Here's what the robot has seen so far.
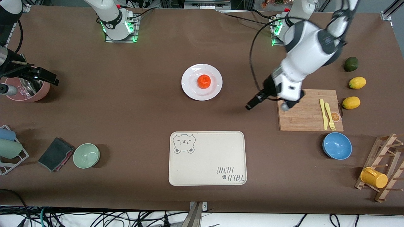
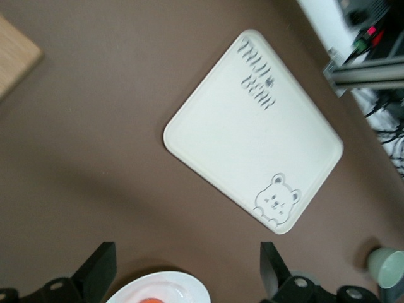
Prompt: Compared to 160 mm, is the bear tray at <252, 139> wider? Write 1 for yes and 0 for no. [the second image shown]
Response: 1

